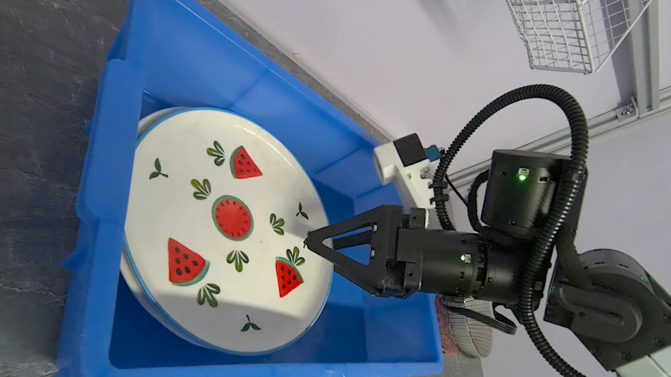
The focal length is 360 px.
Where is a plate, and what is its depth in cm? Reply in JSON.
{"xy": [225, 206], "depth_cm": 31.2}
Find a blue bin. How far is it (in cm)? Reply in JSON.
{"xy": [182, 61], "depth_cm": 29.1}
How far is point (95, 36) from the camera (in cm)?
30.3
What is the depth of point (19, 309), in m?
0.221
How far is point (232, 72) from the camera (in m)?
0.307
